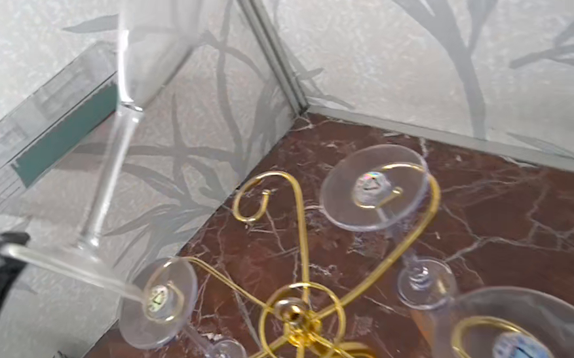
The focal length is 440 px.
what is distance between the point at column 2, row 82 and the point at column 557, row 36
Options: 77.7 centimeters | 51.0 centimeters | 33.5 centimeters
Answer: 77.7 centimeters
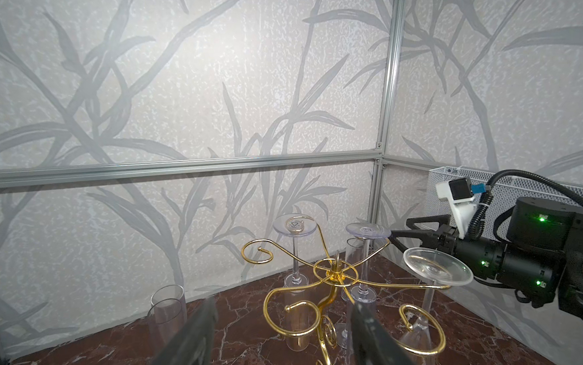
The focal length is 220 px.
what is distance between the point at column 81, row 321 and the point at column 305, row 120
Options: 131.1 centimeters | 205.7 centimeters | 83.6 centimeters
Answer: 83.6 centimeters
